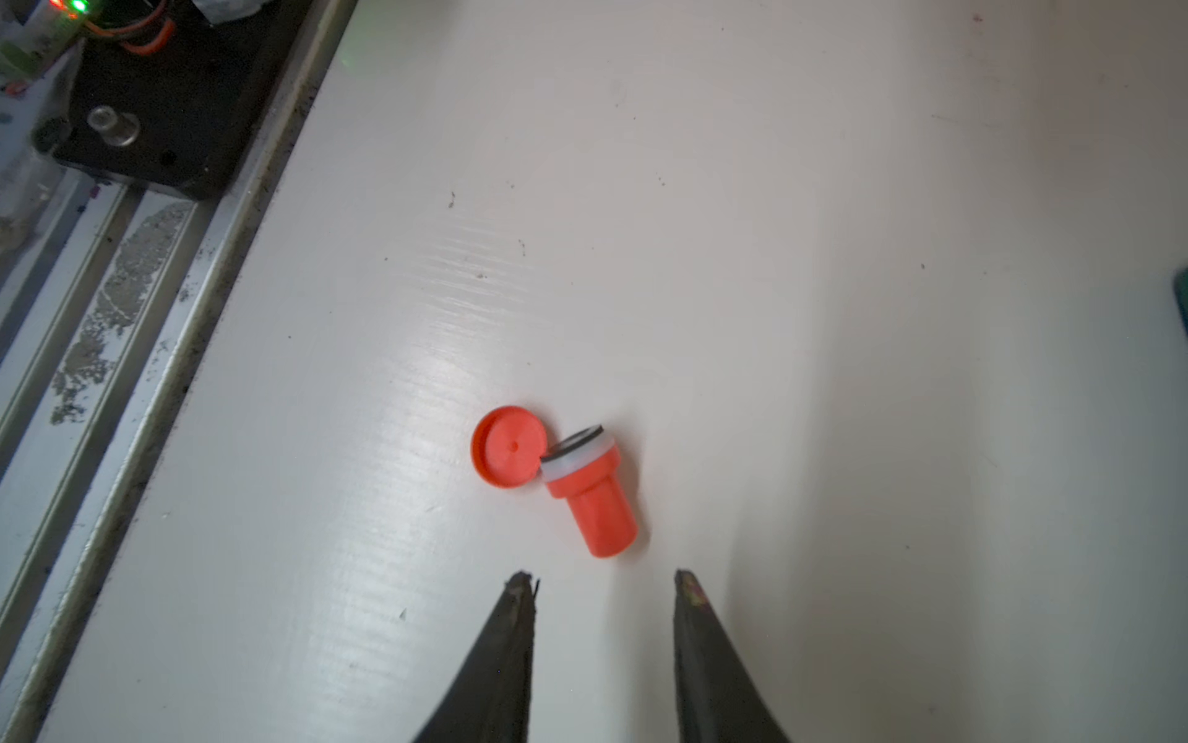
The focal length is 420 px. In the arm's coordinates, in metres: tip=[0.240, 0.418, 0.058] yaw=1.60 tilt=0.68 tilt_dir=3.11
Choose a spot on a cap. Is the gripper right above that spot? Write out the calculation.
Cap: pixel (510, 446)
Spot straight below the gripper: (600, 562)
Gap right in the picture ≈ -0.032 m
Gap up in the picture ≈ 0.034 m
Picture right, in the arm's axes = (cos(yaw), sin(yaw)) = (cos(1.60), sin(1.60)) = (-0.029, 1.000)
Picture up, in the arm's axes = (-sin(yaw), cos(yaw)) = (-1.000, -0.029)
Move = gap right × picture right + gap up × picture up = -0.032 × (-0.029, 1.000) + 0.034 × (-1.000, -0.029) = (-0.033, -0.033) m
New position = tip + move = (0.240, 0.418) + (-0.033, -0.033) = (0.207, 0.385) m
Length of the move = √((-0.033)² + (-0.033)²) = 0.047 m
Lined up (within 0.02 m)? 0.047 ≥ 0.02, so no
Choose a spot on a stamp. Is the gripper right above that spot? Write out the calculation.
Stamp: pixel (590, 499)
Spot straight below the gripper: (600, 562)
Gap right in the picture ≈ -0.003 m
Gap up in the picture ≈ 0.018 m
Picture right, in the arm's axes = (cos(yaw), sin(yaw)) = (cos(1.60), sin(1.60)) = (-0.029, 1.000)
Picture up, in the arm's axes = (-sin(yaw), cos(yaw)) = (-1.000, -0.029)
Move = gap right × picture right + gap up × picture up = -0.003 × (-0.029, 1.000) + 0.018 × (-1.000, -0.029) = (-0.018, -0.004) m
New position = tip + move = (0.240, 0.418) + (-0.018, -0.004) = (0.222, 0.414) m
Length of the move = √((-0.018)² + (-0.004)²) = 0.018 m
Lined up (within 0.02 m)? 0.018 < 0.02, so yes
